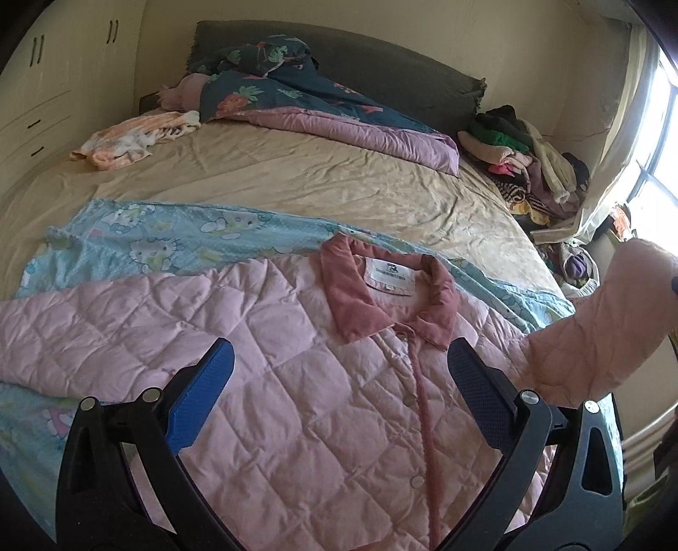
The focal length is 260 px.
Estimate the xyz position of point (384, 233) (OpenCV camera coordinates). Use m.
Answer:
(0.097, -0.078, 0.543)

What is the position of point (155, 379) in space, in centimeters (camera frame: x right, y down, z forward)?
(-18.0, 10.8, 19.4)

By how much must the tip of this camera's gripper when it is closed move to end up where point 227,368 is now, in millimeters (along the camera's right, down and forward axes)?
(-47, 7, -32)

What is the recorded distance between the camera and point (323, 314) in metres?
0.325

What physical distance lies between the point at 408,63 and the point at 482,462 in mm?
1996

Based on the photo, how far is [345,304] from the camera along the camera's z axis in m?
0.335

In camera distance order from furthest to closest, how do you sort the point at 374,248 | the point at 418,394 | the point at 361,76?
the point at 361,76, the point at 374,248, the point at 418,394

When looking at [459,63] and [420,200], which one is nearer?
[420,200]

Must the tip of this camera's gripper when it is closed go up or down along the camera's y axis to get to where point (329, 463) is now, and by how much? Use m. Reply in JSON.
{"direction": "down", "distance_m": 0.145}

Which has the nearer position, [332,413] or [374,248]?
[332,413]

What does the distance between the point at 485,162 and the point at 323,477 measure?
1713mm

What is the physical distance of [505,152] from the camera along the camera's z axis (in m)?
1.182

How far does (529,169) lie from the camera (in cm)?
121.0

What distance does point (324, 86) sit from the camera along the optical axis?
1018 millimetres

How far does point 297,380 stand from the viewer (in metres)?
0.256

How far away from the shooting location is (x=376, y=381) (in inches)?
10.95

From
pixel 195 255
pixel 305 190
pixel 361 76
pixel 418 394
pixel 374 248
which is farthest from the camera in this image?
pixel 361 76

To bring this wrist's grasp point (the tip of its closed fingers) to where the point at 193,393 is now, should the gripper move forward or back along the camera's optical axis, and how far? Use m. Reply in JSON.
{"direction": "back", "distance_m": 0.062}

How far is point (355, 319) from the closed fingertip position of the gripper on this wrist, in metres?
0.199

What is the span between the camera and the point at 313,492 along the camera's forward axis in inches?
6.61

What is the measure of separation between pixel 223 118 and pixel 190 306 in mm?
1027

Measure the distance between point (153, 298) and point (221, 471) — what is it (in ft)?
0.702

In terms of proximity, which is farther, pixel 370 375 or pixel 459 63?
pixel 459 63

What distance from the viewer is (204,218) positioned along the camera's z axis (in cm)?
42.5

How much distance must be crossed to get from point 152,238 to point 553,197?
190.8cm

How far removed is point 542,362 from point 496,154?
136.5cm

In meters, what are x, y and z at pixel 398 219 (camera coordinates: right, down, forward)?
(0.147, -0.124, 0.617)
